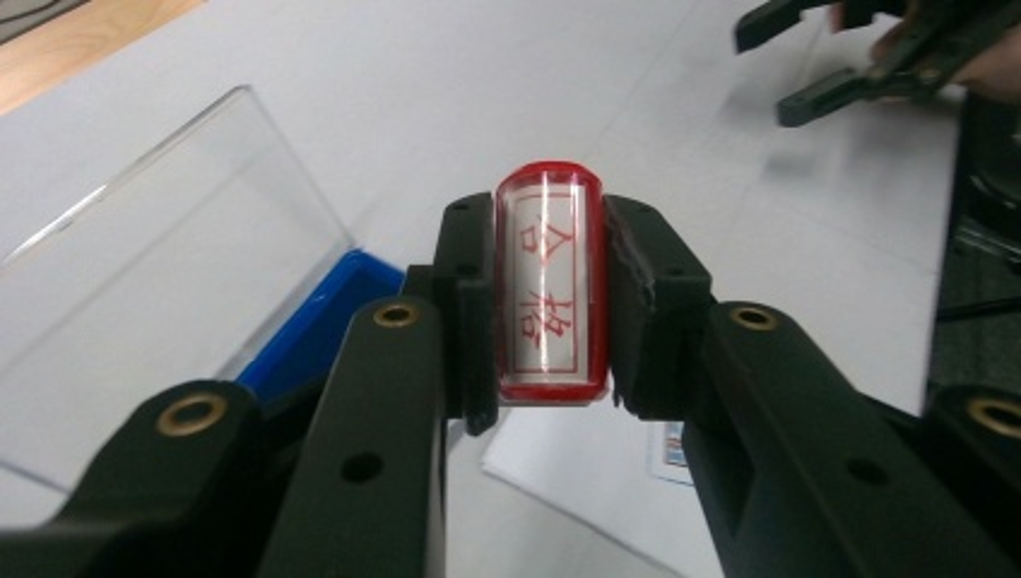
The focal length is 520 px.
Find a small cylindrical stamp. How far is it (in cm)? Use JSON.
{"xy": [550, 244], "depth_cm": 10.3}
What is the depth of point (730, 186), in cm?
30.8
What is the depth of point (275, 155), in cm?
29.4
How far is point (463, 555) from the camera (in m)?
0.196
